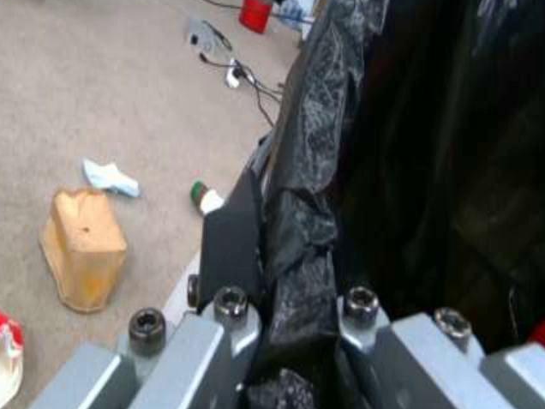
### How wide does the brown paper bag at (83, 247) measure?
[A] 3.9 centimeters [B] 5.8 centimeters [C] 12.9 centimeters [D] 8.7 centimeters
C

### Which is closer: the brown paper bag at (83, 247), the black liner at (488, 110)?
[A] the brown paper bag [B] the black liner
B

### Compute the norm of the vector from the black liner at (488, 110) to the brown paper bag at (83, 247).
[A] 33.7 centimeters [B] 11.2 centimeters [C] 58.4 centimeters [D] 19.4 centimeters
C

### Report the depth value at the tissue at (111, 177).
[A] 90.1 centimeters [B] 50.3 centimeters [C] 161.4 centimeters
A

